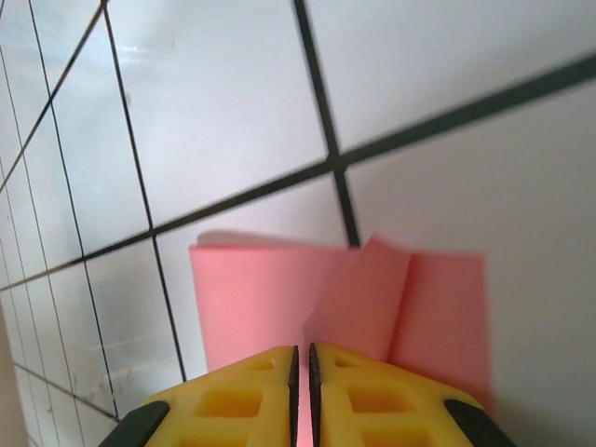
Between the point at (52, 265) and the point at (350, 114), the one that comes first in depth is the point at (350, 114).
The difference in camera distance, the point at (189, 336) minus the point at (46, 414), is -243 millimetres.
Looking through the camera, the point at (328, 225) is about 88 millimetres away.
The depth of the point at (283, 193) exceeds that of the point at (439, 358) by 24 millimetres.
